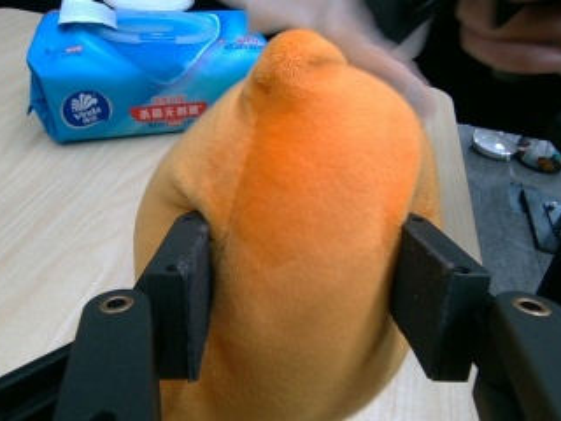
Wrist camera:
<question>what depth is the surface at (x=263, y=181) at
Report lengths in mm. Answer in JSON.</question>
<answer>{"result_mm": 88}</answer>
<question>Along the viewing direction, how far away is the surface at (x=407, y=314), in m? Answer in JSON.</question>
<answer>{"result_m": 0.088}</answer>
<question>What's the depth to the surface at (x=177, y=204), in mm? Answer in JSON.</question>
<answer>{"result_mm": 102}</answer>
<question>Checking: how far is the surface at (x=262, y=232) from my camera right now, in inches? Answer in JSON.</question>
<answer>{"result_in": 3.4}</answer>
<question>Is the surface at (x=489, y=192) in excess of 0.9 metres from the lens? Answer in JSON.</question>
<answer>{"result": true}</answer>
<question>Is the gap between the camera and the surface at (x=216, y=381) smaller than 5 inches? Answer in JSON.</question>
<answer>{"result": true}</answer>
